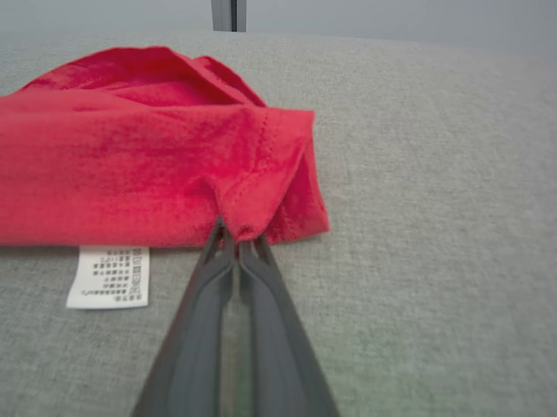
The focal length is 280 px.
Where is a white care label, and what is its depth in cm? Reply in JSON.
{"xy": [110, 277], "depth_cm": 10.3}
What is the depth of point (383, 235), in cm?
11.5
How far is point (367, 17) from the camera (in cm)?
50.4
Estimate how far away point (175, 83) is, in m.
0.145
